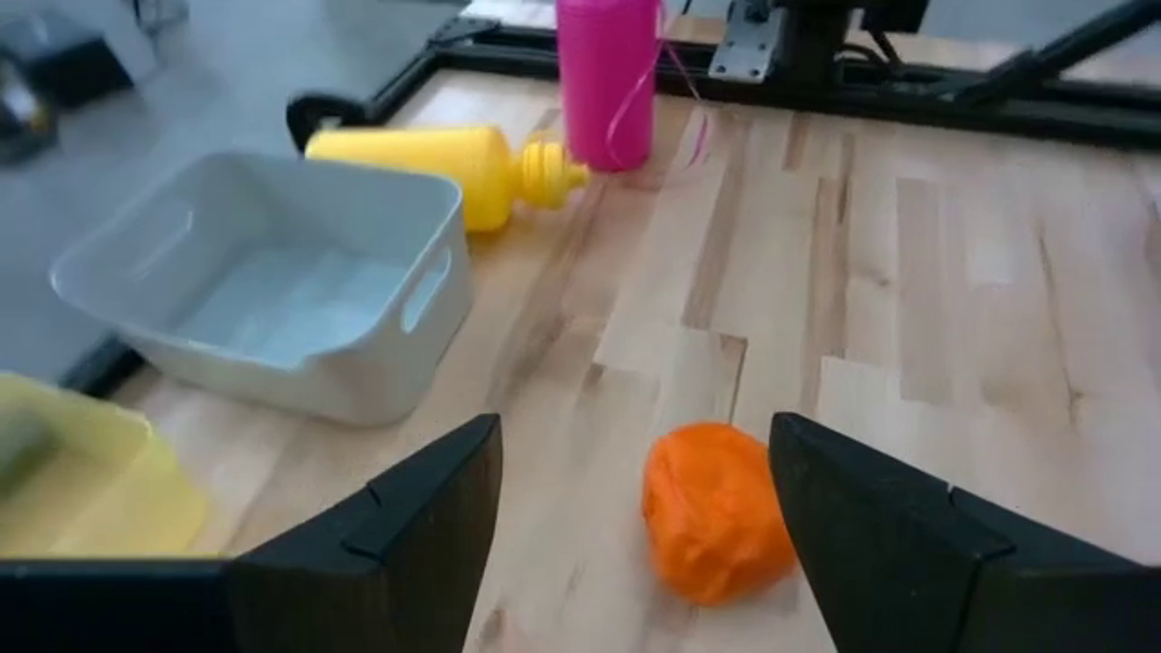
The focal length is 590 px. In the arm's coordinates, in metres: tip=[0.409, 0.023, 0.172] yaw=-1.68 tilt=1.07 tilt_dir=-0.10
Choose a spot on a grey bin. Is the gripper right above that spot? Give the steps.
Grey bin: at (273, 289)
Going straight down, the gripper lands: below the image
Gap right in the image ~ -0.230 m
Gap up in the image ~ 0.230 m
Image right, in the arm's axes = (cos(yaw), sin(yaw)) = (cos(-1.68), sin(-1.68)) = (-0.109, -0.994)
Image up, in the arm's axes = (-sin(yaw), cos(yaw)) = (0.994, -0.109)
Move = gap right * image right + gap up * image up = -0.230 * (-0.109, -0.994) + 0.230 * (0.994, -0.109) = (0.254, 0.204) m
Goal = tip + move = (0.409, 0.023) + (0.254, 0.204) = (0.663, 0.227) m
Length of the move = sqrt(0.254**2 + 0.204**2) = 0.326 m
Lined up (within 0.02 m)? 0.326 >= 0.02, so no
